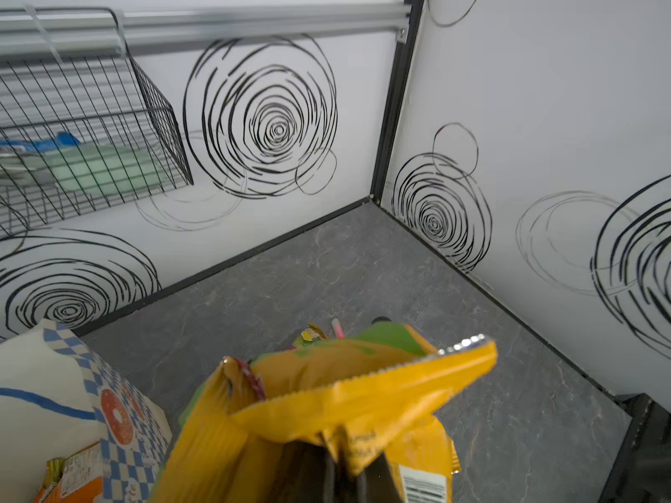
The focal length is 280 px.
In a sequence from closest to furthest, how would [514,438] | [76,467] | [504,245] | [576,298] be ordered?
[76,467] < [514,438] < [576,298] < [504,245]

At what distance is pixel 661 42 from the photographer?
0.347 metres

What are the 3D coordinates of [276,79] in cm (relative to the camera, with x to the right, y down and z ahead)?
(-10.7, -29.3, 52.0)

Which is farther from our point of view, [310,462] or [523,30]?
[523,30]

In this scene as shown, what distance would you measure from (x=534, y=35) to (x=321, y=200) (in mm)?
525

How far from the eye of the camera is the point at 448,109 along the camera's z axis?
611 mm

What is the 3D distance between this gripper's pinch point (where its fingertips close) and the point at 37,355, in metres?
0.294

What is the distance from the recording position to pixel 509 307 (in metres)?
0.665

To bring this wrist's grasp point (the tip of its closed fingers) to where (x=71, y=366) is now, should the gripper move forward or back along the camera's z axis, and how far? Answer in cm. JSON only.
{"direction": "forward", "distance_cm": 17.8}

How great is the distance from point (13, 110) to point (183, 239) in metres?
0.295

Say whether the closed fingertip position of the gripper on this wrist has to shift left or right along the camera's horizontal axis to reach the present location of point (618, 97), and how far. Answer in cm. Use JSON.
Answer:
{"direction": "right", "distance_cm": 40.8}

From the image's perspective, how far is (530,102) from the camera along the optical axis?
1.588 feet

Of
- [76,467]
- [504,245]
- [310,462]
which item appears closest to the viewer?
[310,462]

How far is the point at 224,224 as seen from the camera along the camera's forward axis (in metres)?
0.636

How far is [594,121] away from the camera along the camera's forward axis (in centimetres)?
42.5

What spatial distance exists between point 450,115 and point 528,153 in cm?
18.2

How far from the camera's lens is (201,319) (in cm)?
55.8

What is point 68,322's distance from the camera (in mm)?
544

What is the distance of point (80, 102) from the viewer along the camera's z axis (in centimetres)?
36.6

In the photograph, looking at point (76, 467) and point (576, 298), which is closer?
point (76, 467)

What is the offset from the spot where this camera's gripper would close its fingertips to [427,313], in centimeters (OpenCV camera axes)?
(19.5, 7.3, 50.1)

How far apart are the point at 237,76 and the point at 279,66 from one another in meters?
0.079

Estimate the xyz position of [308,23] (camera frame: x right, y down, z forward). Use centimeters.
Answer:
(-4.4, -35.5, 47.4)

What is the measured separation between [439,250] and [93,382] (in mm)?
746

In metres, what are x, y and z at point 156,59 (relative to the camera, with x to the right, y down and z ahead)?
(-0.251, -0.252, 0.408)

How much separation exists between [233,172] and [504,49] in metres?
0.545

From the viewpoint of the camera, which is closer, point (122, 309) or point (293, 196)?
point (122, 309)
